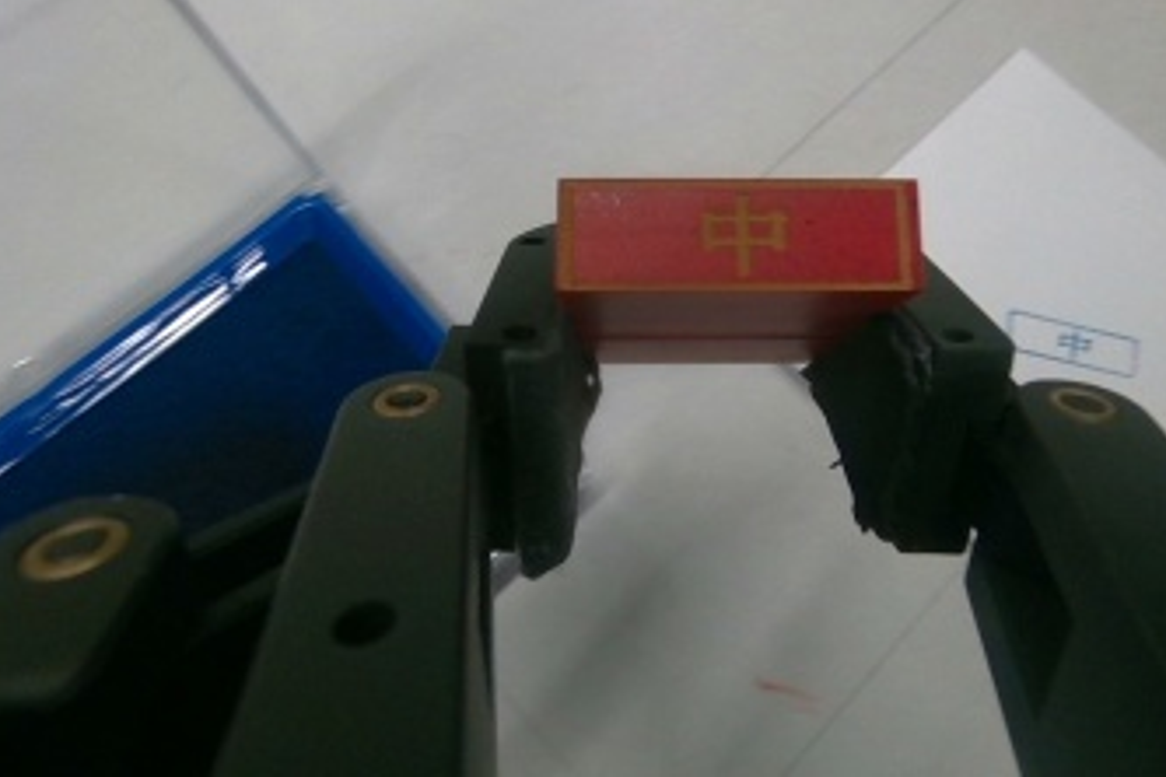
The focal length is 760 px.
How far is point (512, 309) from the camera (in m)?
0.085
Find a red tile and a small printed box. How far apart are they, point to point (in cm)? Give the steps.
Red tile: at (737, 260), depth ≈ 7.8 cm
Small printed box: at (1069, 344), depth ≈ 17.2 cm
Offset across the image ≈ 8.7 cm
Depth offset = 17.2 - 7.8 = 9.4 cm
Distance = sqrt(offset across the image^2 + depth offset^2) = sqrt(8.7^2 + 9.4^2) = 12.8 cm
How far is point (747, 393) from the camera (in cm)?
16.8
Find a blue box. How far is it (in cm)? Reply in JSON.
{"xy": [173, 393], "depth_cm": 15.0}
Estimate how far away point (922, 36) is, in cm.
19.5
